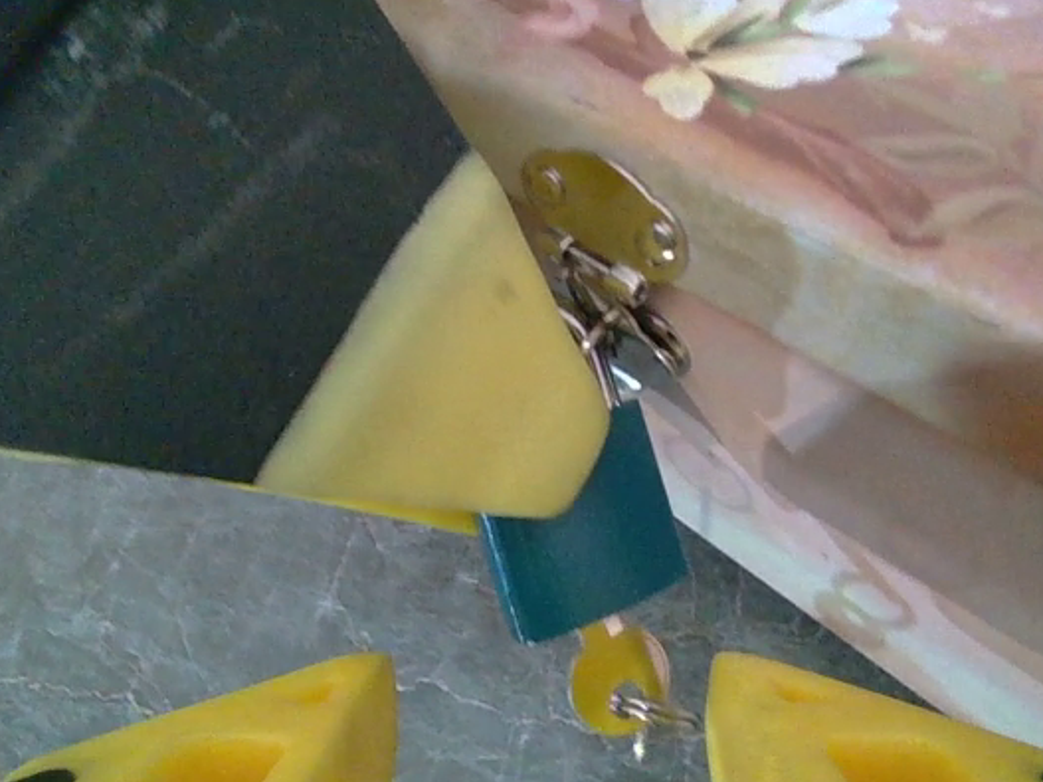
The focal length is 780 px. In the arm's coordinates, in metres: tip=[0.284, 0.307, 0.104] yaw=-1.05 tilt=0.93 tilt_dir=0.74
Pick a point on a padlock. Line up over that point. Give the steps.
Padlock: at (582, 535)
Where the gripper would land: (668, 724)
Gap right in the image ~ 0.006 m (as if seen from straight overhead; perspective puts the point's pixel left of the landing spot)
Gap up in the image ~ 0.016 m
Image right, in the arm's axes = (cos(yaw), sin(yaw)) = (cos(-1.05), sin(-1.05)) = (0.498, -0.867)
Image up, in the arm's axes = (-sin(yaw), cos(yaw)) = (0.867, 0.498)
Move = gap right * image right + gap up * image up = 0.006 * (0.498, -0.867) + 0.016 * (0.867, 0.498) = (0.017, 0.003) m
Goal = tip + move = (0.284, 0.307) + (0.017, 0.003) = (0.301, 0.310) m
Distance to move = sqrt(0.017**2 + 0.003**2) = 0.017 m
Lined up to begin with (within 0.02 m)? 0.017 < 0.02, so yes
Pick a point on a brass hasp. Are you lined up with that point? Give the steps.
Brass hasp: at (602, 210)
Where the gripper would land: (668, 724)
Gap right in the image ~ 0.014 m (as if seen from straight overhead; perspective puts the point's pixel left of the landing spot)
Gap up in the image ~ 0.048 m
Image right, in the arm's axes = (cos(yaw), sin(yaw)) = (cos(-1.05), sin(-1.05)) = (0.498, -0.867)
Image up, in the arm's axes = (-sin(yaw), cos(yaw)) = (0.867, 0.498)
Move = gap right * image right + gap up * image up = 0.014 * (0.498, -0.867) + 0.048 * (0.867, 0.498) = (0.049, 0.012) m
Goal = tip + move = (0.284, 0.307) + (0.049, 0.012) = (0.333, 0.319) m
Distance to move = sqrt(0.049**2 + 0.012**2) = 0.050 m
Lined up (within 0.02 m)? 0.050 >= 0.02, so no
